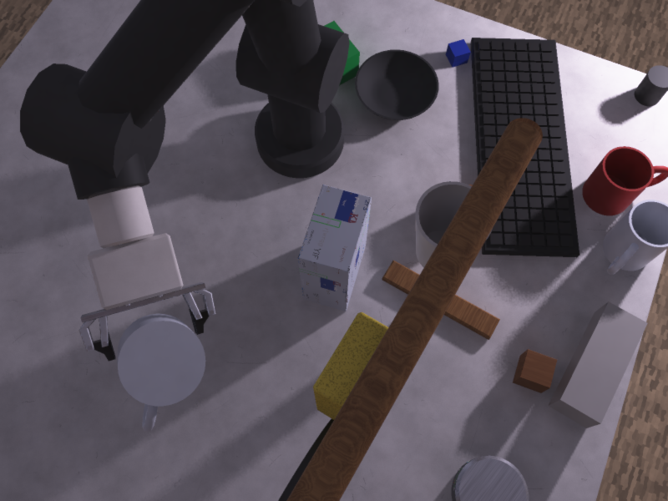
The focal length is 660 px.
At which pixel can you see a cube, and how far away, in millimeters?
(457, 53), 997 millimeters

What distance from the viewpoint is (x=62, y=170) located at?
37.41 inches

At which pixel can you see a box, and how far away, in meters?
(334, 247), 0.740 meters

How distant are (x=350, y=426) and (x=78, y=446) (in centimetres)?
53.9

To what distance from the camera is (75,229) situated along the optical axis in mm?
917

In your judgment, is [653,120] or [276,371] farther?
[653,120]

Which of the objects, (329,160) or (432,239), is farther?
(329,160)

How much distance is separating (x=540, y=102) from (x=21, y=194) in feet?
2.505

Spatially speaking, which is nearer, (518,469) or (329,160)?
(518,469)

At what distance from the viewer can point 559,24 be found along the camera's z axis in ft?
7.140

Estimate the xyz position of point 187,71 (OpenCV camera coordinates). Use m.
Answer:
(-0.139, -0.170, 0.624)

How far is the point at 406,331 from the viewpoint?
0.421m

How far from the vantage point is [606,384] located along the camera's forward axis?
79.2 centimetres

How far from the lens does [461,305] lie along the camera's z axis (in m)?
0.865

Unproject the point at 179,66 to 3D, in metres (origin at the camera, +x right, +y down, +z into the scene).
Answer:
(-0.143, -0.170, 0.610)

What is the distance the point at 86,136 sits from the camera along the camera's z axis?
63.7cm

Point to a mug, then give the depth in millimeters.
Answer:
(159, 362), 667 millimeters

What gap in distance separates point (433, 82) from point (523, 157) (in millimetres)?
542

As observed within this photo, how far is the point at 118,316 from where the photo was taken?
0.870 metres

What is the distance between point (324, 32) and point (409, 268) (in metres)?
0.329
